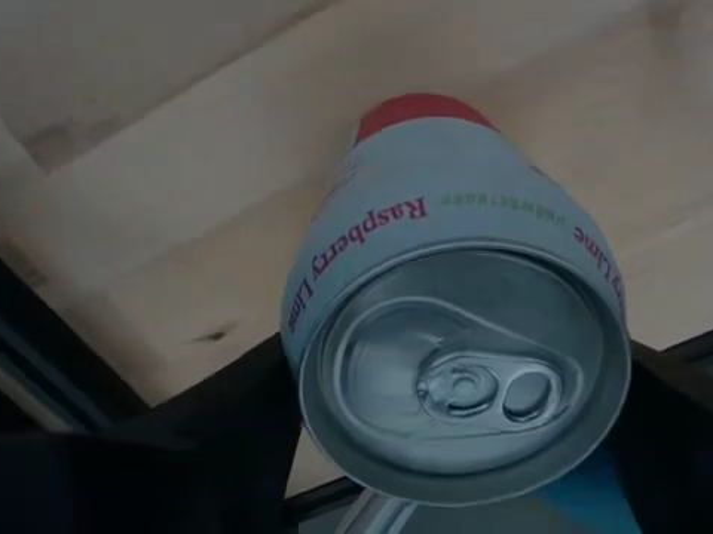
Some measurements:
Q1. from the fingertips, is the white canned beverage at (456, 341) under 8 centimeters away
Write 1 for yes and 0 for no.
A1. 1

